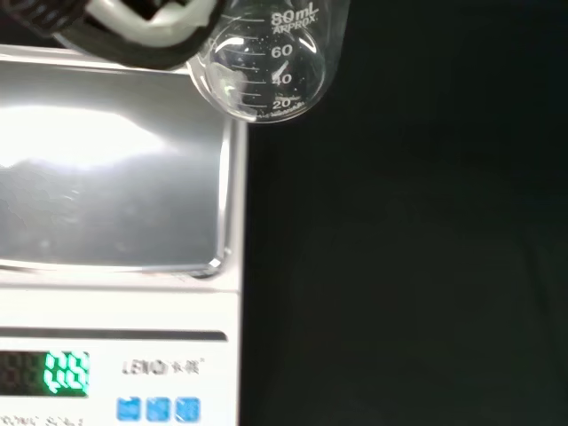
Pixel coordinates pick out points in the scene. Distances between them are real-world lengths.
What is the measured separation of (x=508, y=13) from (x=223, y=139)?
0.946ft

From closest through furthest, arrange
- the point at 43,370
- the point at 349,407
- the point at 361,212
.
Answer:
the point at 43,370 < the point at 349,407 < the point at 361,212

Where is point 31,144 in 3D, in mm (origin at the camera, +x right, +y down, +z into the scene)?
(-158, -43, 339)

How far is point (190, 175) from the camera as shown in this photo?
0.339 metres

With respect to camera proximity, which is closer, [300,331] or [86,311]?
[86,311]

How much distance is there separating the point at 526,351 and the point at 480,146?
154 millimetres

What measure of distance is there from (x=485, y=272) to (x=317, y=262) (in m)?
0.118

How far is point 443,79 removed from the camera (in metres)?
0.439

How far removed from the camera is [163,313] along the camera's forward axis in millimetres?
309

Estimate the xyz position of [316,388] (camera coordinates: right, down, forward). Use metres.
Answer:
(0.019, 0.110, 0.343)

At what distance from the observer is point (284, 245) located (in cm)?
37.6

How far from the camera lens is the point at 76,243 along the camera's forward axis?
0.309 meters

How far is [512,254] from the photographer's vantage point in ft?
1.269

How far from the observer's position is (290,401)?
13.35 inches

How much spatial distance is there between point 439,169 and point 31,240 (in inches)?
11.07

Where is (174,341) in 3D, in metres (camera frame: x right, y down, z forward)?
(-0.063, 0.072, 0.305)

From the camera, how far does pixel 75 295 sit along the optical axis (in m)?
0.310

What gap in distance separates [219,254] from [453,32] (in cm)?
29.2

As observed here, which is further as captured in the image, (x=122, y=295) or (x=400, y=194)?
(x=400, y=194)

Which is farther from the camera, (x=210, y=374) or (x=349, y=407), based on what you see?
(x=349, y=407)

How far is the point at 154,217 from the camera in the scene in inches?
12.68

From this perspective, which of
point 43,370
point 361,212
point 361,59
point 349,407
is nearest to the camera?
point 43,370

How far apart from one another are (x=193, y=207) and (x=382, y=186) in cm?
14.6
